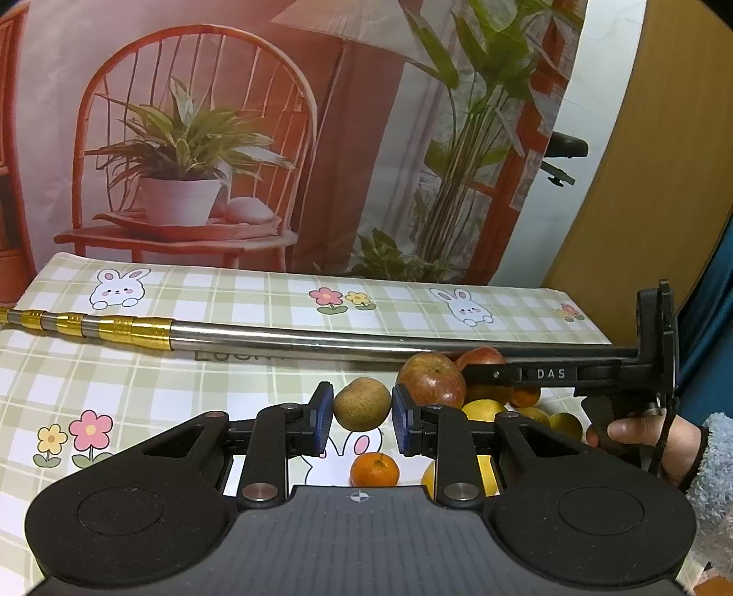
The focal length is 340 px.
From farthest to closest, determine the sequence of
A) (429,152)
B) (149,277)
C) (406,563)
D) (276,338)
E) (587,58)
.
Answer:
(587,58) → (429,152) → (149,277) → (276,338) → (406,563)

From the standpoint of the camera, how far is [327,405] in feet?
0.413

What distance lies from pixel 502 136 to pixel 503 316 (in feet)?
1.230

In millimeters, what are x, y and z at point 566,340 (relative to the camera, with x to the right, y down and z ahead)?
(331, 50, 473)

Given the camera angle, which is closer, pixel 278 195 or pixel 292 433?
pixel 292 433

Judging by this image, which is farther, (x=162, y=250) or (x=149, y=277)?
(x=162, y=250)

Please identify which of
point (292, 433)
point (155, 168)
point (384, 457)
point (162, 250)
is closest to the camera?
point (292, 433)

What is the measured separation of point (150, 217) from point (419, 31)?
0.541 metres

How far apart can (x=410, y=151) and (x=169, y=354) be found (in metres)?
0.502

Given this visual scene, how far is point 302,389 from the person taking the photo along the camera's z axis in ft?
0.961

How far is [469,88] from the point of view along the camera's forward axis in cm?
49.9

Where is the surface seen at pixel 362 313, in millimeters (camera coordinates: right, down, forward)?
(3, 5, 405)

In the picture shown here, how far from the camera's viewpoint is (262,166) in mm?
501

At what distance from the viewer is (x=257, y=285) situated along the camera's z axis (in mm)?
400

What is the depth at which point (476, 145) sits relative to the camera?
1.893ft

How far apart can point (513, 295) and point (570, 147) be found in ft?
1.807

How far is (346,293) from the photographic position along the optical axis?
435mm

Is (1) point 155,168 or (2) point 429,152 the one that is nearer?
(1) point 155,168

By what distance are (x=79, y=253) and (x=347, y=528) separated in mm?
665

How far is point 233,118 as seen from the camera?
0.431m

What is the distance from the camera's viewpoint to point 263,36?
1.181ft

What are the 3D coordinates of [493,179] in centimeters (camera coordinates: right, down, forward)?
(27.8, -26.9, 63.8)

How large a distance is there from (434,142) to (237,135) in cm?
34.2
